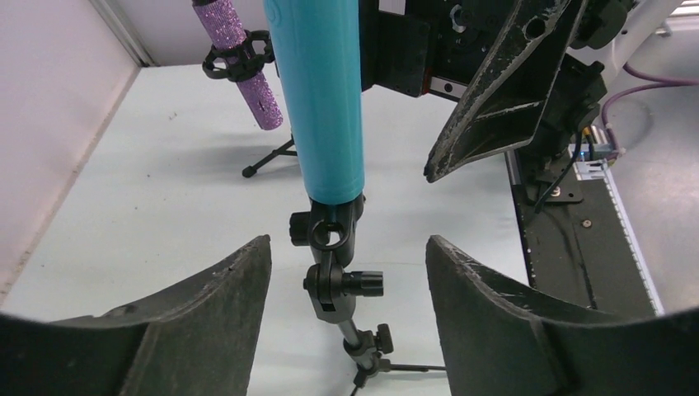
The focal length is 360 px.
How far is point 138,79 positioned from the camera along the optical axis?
0.73 metres

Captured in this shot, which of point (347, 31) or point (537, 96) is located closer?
point (347, 31)

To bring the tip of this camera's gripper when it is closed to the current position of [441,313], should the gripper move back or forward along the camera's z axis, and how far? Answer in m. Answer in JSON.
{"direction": "back", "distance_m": 0.027}

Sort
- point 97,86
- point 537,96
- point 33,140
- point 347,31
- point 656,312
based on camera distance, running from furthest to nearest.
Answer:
point 97,86, point 33,140, point 656,312, point 537,96, point 347,31

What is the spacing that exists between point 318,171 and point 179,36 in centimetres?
76.4

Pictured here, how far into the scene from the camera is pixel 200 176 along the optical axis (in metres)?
0.57

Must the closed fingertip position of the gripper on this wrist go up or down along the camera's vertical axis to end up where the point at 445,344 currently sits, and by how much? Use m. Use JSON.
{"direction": "down", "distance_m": 0.029}

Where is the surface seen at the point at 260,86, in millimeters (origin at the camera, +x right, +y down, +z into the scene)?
(-120, -147, 465)

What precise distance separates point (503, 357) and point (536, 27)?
0.15 meters

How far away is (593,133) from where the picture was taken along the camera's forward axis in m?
0.51

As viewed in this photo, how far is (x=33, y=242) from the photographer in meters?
0.55

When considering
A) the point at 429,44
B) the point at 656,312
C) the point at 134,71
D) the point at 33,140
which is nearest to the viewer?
the point at 429,44

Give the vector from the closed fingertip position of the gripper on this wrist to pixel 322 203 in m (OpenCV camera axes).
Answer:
(-0.013, -0.017, 0.029)

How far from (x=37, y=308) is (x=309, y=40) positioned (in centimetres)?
58.7

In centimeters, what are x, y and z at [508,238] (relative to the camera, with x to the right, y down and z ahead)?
(20.0, 5.1, 45.3)

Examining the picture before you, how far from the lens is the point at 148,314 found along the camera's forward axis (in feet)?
0.23

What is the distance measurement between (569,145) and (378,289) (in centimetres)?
46.7

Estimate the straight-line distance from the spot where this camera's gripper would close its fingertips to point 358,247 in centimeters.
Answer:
32.6

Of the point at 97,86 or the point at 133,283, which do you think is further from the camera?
the point at 97,86

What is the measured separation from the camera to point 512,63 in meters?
0.16

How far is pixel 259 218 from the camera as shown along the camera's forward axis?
515 mm

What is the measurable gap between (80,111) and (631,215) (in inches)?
35.37

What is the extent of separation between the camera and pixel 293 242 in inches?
7.05

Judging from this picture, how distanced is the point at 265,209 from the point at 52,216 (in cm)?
36.5

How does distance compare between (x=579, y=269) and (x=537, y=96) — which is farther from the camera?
(x=579, y=269)

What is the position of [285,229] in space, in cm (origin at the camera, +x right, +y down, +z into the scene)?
(-9.3, 4.4, 50.0)

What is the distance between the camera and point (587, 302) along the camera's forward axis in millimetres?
400
